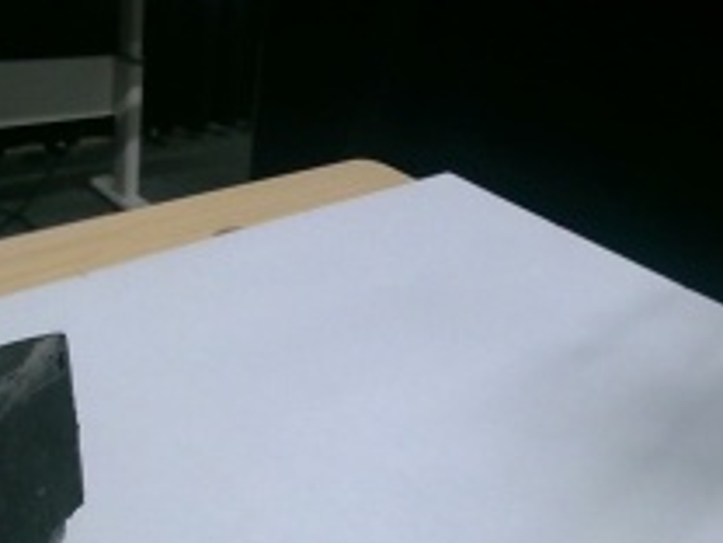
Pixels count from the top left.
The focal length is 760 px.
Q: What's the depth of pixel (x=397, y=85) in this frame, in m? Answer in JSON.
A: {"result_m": 1.427}
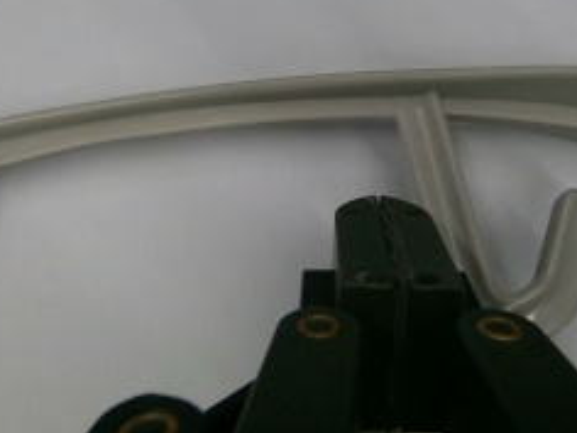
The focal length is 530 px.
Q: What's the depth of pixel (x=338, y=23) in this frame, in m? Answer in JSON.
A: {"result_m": 0.158}
